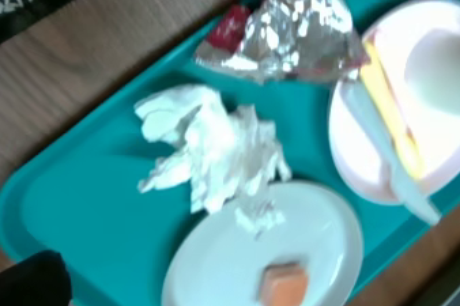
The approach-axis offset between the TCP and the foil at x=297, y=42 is 22.9 centimeters.
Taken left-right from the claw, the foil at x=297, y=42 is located 1.3 centimeters right.
